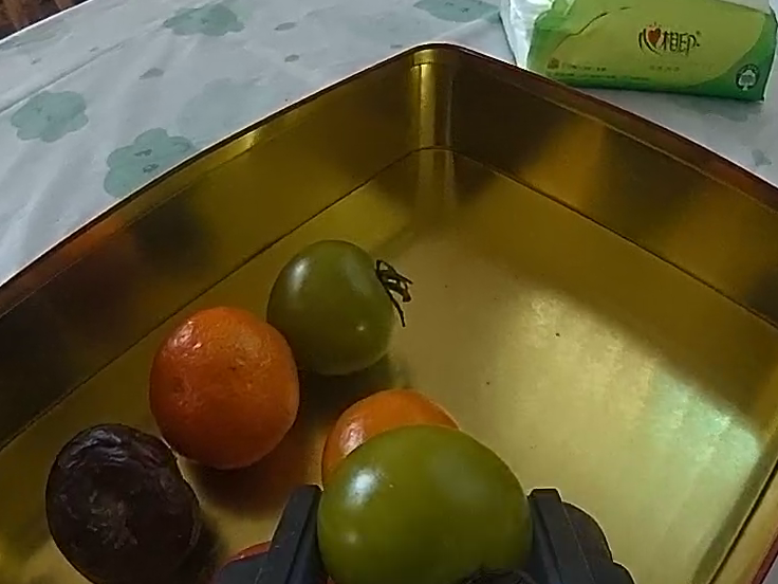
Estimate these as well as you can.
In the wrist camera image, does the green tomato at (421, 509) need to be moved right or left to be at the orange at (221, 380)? left
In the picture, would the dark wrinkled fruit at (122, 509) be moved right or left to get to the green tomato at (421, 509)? right
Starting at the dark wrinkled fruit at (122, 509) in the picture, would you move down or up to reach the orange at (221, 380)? up
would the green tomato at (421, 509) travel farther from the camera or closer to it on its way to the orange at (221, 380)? farther
